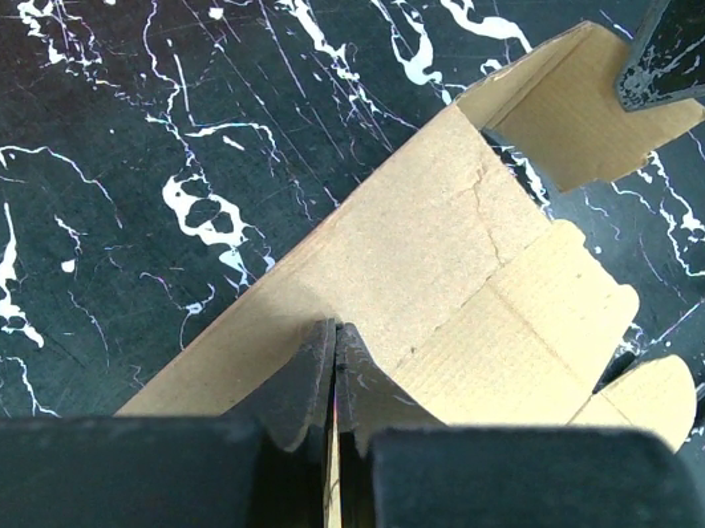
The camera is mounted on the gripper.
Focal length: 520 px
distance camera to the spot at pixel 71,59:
23.3 centimetres.
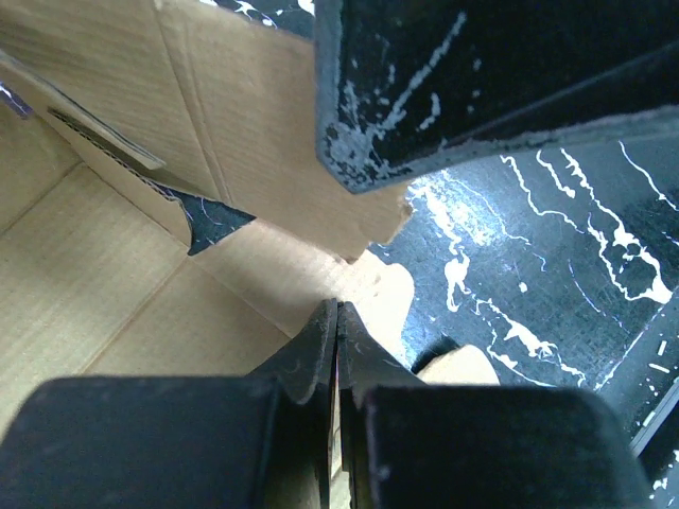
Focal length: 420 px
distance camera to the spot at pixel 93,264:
14.4 centimetres.
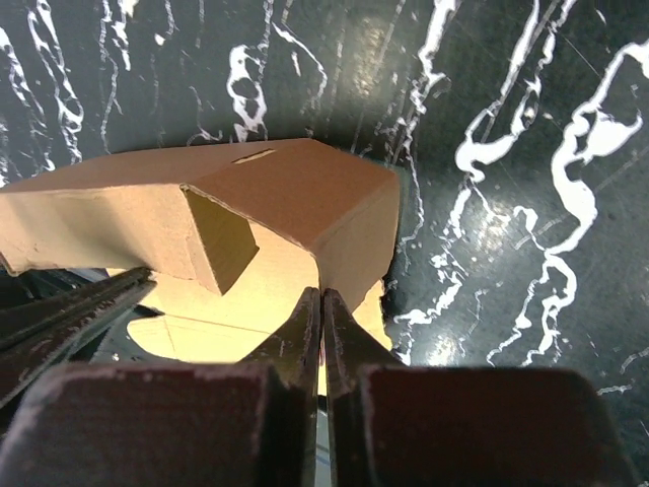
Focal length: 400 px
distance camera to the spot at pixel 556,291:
19.3 centimetres.
